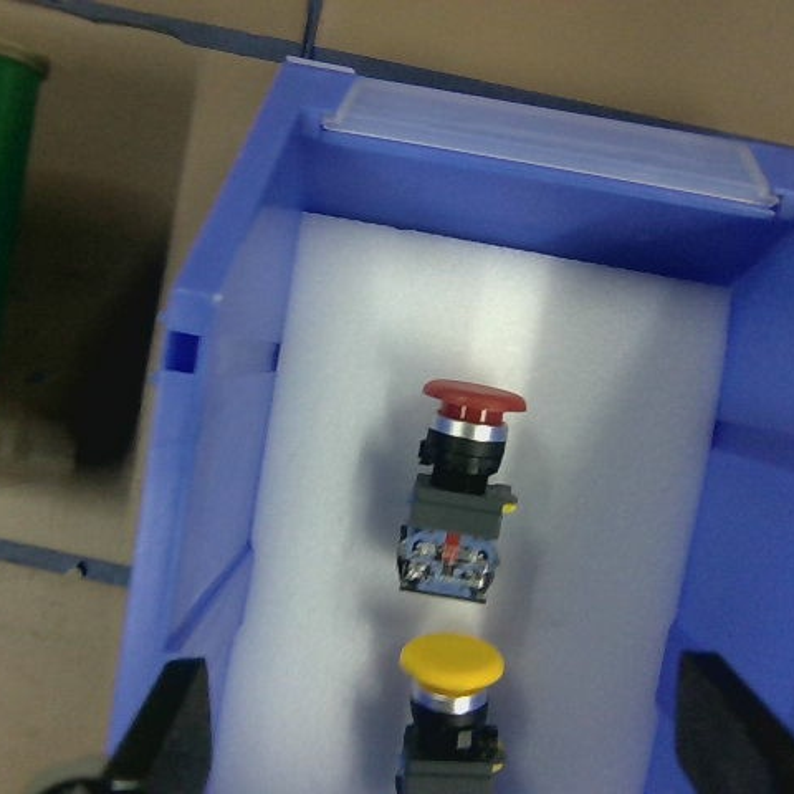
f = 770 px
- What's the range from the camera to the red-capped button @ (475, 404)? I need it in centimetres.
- 26.5 centimetres from the camera.
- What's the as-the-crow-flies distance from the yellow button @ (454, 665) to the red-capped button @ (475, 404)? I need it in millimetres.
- Roughly 97 millimetres.
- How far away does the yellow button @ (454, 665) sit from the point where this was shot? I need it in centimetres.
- Its depth is about 28.1 centimetres.
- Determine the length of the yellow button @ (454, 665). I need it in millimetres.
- About 38 millimetres.
